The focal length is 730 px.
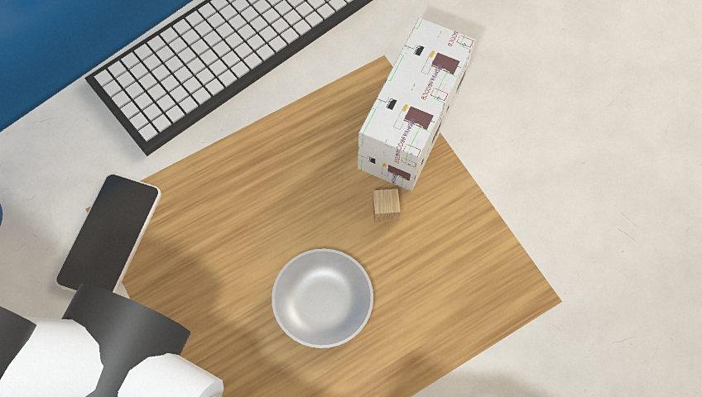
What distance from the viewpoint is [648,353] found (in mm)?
773

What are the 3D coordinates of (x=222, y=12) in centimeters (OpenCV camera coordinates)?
(-16.0, -23.2, 91.2)

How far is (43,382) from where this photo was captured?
0.404m

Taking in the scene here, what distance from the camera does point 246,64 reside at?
887 millimetres

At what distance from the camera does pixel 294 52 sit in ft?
2.962

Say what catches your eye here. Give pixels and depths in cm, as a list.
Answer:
- bowl [322, 298]: 78.9 cm
- keyboard [207, 61]: 88.5 cm

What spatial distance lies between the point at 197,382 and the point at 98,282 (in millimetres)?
391

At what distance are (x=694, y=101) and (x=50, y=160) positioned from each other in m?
0.773

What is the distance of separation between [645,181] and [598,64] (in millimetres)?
161

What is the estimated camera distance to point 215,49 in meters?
0.892

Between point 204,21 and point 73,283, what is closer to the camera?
point 73,283

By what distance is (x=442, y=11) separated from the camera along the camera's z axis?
0.935 metres

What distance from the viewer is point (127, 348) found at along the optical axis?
0.442 meters

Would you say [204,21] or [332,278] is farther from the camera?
[204,21]

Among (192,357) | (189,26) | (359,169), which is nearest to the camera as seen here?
(192,357)

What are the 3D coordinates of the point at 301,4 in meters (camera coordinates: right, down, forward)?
(-0.062, -0.243, 0.917)

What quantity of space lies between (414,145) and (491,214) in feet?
0.456

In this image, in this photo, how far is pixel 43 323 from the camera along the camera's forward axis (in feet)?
1.388
